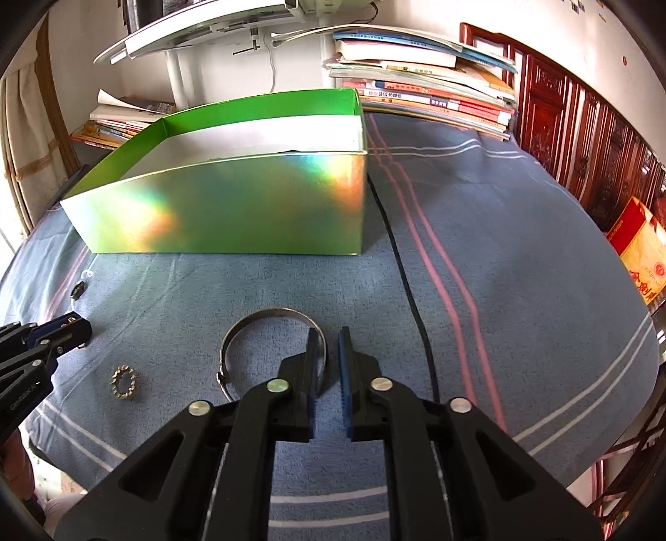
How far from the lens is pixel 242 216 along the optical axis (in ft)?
0.479

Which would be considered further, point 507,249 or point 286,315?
point 507,249

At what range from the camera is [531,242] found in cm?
17.4

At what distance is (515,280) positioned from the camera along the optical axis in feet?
0.492

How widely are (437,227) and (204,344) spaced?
0.599 ft

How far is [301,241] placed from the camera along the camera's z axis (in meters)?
0.160

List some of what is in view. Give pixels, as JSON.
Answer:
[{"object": "silver bangle", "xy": [248, 319]}]

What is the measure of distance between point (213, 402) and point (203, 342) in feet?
0.122

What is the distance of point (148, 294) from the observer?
0.507 feet

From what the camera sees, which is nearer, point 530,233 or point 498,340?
point 498,340

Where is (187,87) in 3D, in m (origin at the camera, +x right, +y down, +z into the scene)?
(-0.349, -0.452, 0.437)

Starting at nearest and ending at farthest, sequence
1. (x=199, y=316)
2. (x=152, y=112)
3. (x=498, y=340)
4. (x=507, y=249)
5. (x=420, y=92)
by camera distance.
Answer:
(x=498, y=340), (x=199, y=316), (x=507, y=249), (x=420, y=92), (x=152, y=112)

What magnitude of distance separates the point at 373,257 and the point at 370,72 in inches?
12.09

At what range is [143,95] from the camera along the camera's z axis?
424 mm

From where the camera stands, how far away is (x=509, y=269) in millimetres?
156

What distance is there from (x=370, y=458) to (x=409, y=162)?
0.884 ft

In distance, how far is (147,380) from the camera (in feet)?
0.372

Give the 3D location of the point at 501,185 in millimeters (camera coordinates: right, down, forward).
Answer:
(195, -96, 231)
